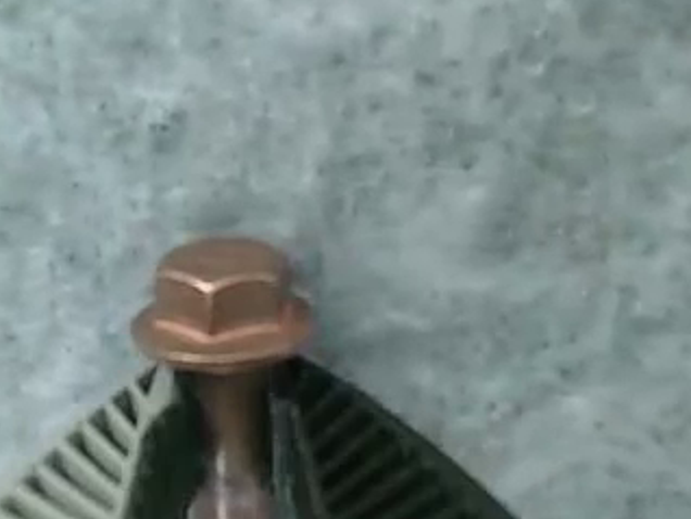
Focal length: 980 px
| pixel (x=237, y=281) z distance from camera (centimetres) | 10.6 |
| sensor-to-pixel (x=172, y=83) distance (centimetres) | 11.8 |
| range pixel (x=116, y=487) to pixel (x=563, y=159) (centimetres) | 6.6 |
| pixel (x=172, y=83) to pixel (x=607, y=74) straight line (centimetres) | 5.3 |
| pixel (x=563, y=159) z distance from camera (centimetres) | 12.3 |
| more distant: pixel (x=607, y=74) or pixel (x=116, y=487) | pixel (x=607, y=74) |
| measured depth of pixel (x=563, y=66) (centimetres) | 12.1 |
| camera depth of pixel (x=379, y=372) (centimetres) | 12.6 |
